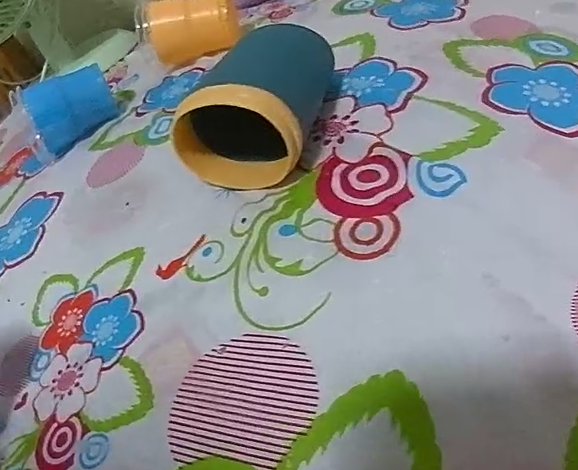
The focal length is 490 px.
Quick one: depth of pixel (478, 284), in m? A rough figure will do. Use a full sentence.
Pixel (478, 284) sits 0.17 m from the camera.
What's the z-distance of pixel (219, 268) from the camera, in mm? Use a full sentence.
In this image, the depth of pixel (219, 268) is roughly 224 mm.
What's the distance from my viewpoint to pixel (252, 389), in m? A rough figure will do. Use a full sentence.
The depth of pixel (252, 389) is 0.17 m.
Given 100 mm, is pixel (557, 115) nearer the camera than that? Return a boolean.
False
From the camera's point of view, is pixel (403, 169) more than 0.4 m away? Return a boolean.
False
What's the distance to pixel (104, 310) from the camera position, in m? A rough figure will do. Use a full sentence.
The camera sees pixel (104, 310) at a depth of 0.23 m.
